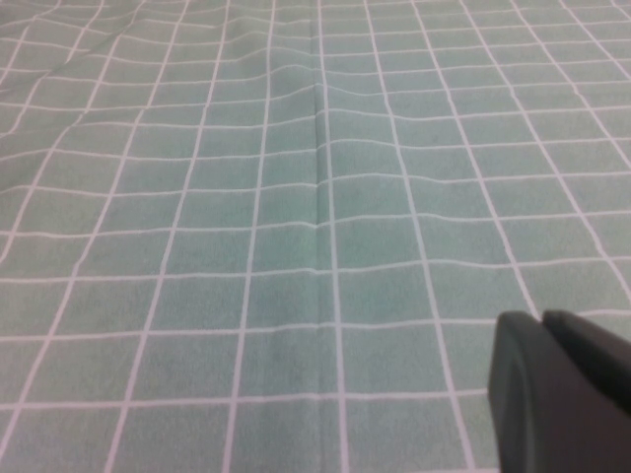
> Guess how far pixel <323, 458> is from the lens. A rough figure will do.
About 23 centimetres.
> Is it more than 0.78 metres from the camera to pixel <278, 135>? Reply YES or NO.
NO.
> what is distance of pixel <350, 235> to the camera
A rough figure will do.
About 33 centimetres.
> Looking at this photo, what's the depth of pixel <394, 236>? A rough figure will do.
About 33 centimetres.
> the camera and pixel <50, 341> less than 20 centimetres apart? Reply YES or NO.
NO.
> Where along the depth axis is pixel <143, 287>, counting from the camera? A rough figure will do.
About 32 centimetres.
